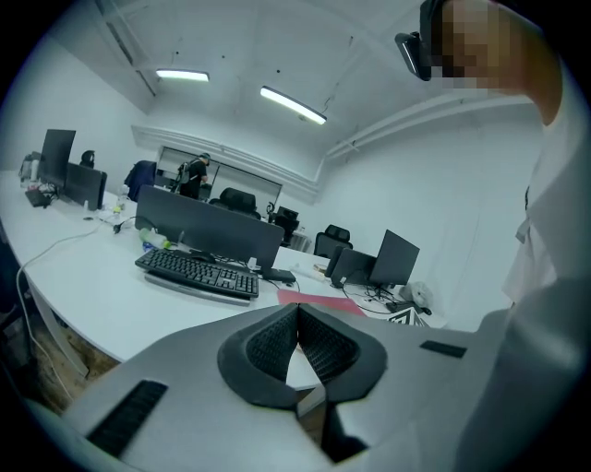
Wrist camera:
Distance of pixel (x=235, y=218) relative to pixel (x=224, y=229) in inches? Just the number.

2.9

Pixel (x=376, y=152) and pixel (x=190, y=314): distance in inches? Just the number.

122.0

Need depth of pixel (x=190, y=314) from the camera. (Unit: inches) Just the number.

11.4

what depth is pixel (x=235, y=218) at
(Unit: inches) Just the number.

25.2

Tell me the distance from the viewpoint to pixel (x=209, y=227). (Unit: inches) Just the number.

24.1

